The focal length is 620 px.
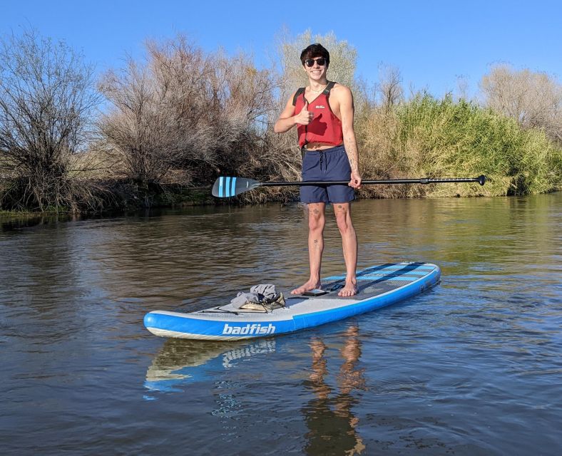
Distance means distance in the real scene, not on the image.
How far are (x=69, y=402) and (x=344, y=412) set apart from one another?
5.21ft

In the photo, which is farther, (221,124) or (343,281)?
(221,124)

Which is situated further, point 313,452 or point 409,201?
point 409,201

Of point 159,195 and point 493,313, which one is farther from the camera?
point 159,195

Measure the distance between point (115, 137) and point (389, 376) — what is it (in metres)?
23.1

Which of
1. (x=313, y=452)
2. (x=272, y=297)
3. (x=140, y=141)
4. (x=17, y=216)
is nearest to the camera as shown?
(x=313, y=452)

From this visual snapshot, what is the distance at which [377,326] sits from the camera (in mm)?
5211

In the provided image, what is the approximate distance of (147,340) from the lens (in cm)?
491

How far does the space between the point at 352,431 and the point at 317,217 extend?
10.4 feet

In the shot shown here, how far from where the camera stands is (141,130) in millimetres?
25500

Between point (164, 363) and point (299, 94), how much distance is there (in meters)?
2.98

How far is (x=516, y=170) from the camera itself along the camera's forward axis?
3838cm

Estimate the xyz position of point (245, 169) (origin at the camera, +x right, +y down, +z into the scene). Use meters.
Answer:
(-1.70, -2.80, 29.88)

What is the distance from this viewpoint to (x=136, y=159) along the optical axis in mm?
25656

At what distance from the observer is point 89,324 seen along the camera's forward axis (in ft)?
18.2

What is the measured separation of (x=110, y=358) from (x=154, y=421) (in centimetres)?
129

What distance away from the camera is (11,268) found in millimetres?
9086

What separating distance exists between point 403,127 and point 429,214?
17083 millimetres

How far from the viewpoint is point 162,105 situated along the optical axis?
27.4 metres

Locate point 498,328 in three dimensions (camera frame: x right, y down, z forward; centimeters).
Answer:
(178, 82, 508)

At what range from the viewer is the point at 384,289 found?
6176 mm

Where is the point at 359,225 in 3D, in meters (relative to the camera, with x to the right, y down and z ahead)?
(1.98, -0.06, 15.62)

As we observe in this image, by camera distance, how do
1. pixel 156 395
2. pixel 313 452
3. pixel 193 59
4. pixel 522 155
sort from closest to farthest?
1. pixel 313 452
2. pixel 156 395
3. pixel 193 59
4. pixel 522 155
